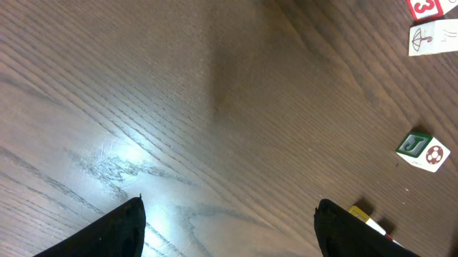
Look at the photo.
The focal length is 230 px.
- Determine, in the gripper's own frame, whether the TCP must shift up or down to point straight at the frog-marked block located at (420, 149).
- down
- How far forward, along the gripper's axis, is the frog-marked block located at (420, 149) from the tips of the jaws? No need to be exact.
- 0.14 m
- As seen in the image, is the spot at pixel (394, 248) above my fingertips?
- no
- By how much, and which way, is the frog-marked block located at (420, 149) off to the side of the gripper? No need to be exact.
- right by 0.21 m
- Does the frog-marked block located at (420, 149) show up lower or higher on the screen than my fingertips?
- higher
